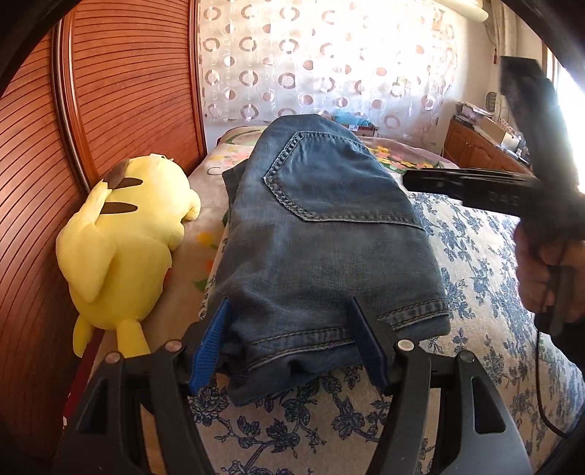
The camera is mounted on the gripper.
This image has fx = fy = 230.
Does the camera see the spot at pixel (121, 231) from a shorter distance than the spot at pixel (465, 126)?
yes
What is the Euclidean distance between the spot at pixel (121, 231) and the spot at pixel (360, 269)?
40.3 centimetres
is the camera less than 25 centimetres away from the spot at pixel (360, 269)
yes
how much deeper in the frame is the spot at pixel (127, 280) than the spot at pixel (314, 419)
20.2 centimetres
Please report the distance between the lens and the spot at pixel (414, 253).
13.1 centimetres
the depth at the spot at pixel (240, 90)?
154.2 centimetres
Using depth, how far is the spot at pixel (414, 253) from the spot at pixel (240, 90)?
197.5 centimetres
